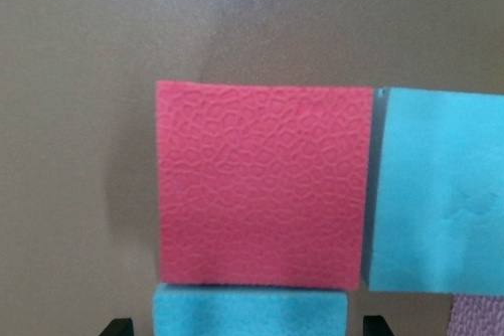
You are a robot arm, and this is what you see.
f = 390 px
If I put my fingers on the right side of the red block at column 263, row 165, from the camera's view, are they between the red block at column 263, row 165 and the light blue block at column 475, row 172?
yes
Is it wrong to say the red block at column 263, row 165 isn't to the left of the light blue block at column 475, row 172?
yes
